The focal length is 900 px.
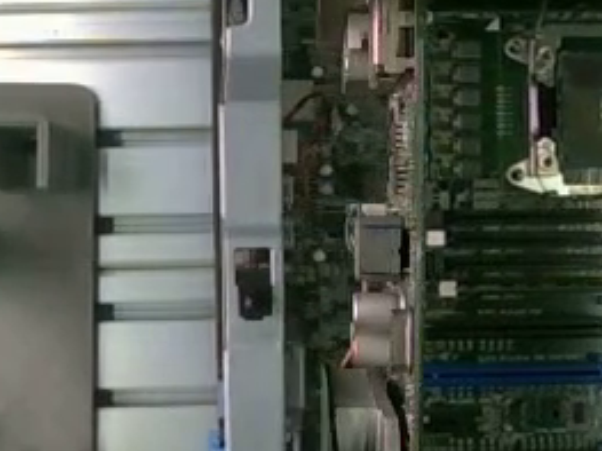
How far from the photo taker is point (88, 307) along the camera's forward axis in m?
0.412

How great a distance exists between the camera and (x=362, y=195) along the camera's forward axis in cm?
39.6

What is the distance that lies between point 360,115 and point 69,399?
18.4cm

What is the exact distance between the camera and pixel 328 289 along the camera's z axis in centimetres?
39.6

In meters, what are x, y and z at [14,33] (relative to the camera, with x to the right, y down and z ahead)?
(-0.131, -0.088, 0.421)

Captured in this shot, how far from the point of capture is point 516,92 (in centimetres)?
39.8

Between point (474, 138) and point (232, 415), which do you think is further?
point (474, 138)

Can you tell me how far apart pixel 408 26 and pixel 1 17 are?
319 mm

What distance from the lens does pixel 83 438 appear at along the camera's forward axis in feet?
1.349

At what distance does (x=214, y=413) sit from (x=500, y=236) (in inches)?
6.03

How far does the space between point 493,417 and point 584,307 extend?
0.209 feet

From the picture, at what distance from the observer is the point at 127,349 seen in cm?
41.7

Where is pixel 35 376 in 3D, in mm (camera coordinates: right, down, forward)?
(-121, 69, 412)

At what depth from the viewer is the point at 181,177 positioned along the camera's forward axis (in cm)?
41.8

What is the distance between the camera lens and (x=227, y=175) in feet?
0.816

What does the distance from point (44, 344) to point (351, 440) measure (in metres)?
0.296

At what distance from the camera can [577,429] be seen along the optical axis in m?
0.396

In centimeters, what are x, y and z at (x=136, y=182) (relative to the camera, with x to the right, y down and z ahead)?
(-7.5, -2.0, 41.9)

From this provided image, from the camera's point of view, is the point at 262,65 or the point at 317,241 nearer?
the point at 262,65

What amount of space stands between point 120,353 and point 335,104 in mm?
151
